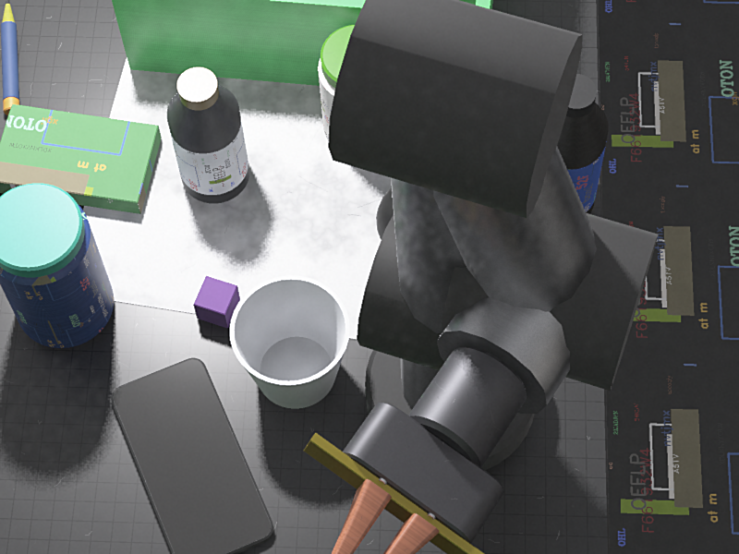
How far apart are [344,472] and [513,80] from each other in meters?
0.27

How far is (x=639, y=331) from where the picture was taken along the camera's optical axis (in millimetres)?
2407

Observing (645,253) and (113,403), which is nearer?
(645,253)

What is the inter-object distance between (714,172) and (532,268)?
157.1cm

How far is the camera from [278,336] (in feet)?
4.50

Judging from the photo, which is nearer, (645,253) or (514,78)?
(514,78)

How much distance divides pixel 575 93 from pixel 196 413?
1.229ft

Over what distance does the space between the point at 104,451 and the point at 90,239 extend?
0.17 metres

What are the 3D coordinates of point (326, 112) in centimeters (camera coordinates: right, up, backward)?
(-3.4, 13.2, -141.1)

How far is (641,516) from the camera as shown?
7.519 ft

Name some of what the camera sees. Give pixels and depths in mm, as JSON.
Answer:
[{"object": "marker", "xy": [9, 60], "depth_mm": 1486}, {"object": "cube", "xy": [216, 301], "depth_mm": 1368}]

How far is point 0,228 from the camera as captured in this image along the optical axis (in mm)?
1273

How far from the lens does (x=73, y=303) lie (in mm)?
1317

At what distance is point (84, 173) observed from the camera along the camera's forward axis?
142.8 centimetres

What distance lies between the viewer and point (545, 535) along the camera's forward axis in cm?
130.8

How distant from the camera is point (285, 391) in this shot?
4.273 feet

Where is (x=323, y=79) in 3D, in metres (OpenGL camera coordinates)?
(-0.036, 0.154, -1.377)

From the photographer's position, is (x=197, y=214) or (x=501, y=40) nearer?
(x=501, y=40)
